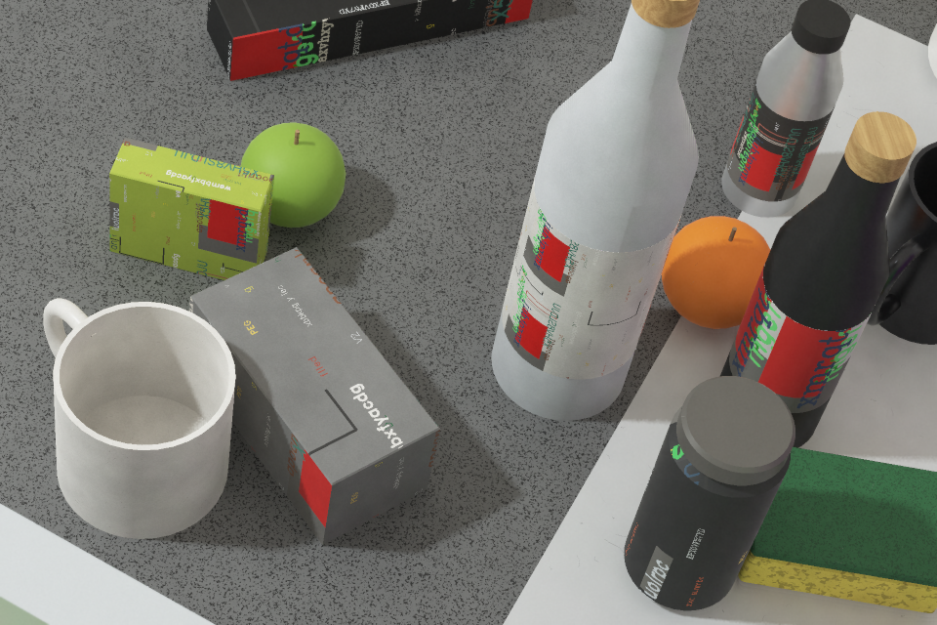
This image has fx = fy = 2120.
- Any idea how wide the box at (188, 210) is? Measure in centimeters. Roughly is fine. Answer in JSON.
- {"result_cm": 9}
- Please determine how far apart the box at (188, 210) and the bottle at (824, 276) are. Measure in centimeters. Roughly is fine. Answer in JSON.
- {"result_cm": 34}
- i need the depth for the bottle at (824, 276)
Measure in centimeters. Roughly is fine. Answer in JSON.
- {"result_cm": 105}
